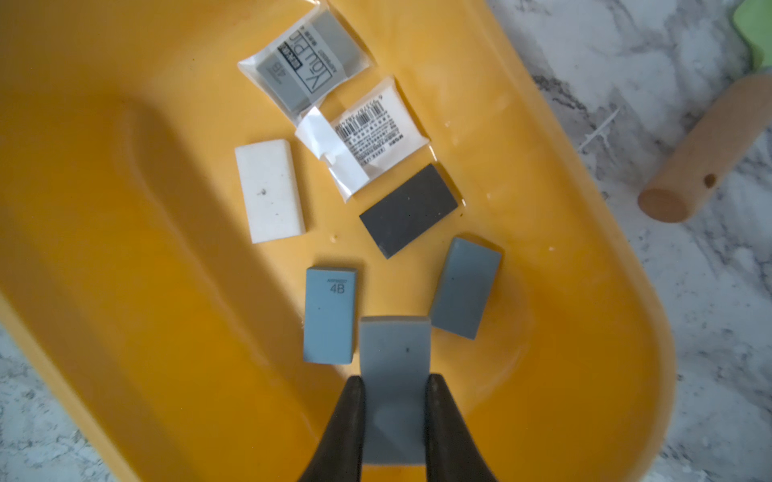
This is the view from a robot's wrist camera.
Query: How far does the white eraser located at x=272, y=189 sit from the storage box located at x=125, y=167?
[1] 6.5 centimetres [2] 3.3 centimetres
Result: [1] 6.5 centimetres
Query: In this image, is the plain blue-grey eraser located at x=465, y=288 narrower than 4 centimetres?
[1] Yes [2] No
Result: [1] Yes
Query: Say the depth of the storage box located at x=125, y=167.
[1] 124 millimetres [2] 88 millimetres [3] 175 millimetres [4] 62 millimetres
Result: [1] 124 millimetres
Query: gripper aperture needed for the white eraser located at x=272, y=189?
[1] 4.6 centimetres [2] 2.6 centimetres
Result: [2] 2.6 centimetres
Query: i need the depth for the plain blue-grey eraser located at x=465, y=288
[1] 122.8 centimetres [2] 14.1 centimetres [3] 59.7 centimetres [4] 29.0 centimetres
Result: [2] 14.1 centimetres
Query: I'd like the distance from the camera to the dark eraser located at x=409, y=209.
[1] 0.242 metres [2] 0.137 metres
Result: [2] 0.137 metres
